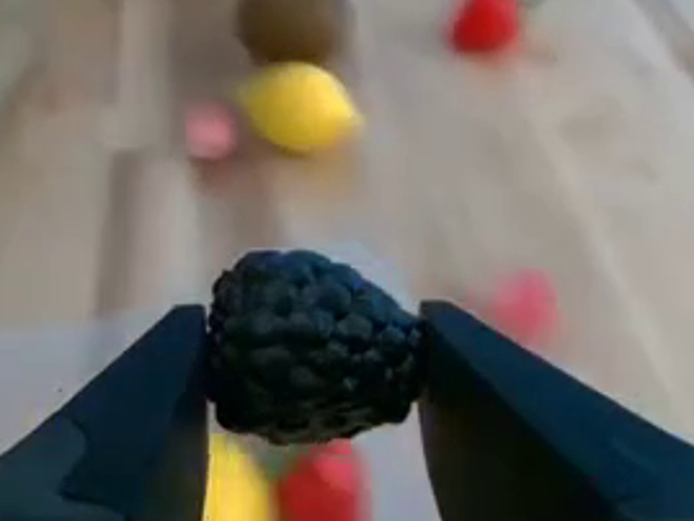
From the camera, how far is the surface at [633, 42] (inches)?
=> 19.5 inches
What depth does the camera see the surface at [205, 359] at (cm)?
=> 9.8 centimeters
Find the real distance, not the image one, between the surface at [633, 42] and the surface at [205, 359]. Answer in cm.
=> 45.7 centimeters
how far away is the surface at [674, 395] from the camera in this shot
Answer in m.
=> 0.342 meters
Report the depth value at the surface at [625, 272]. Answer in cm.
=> 38.2 centimeters
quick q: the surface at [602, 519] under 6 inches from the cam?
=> yes
